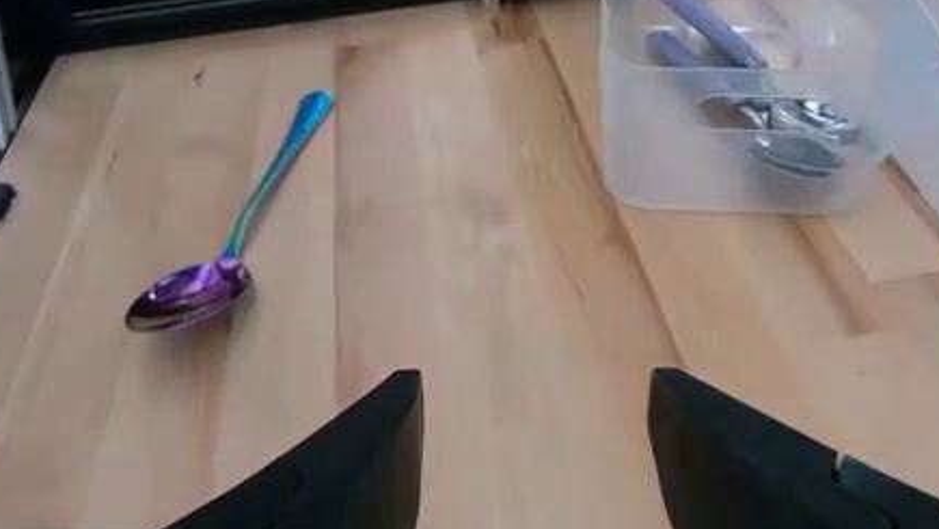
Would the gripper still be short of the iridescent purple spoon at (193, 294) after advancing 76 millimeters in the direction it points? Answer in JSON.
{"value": true}
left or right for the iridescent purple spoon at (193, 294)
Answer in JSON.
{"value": "left"}
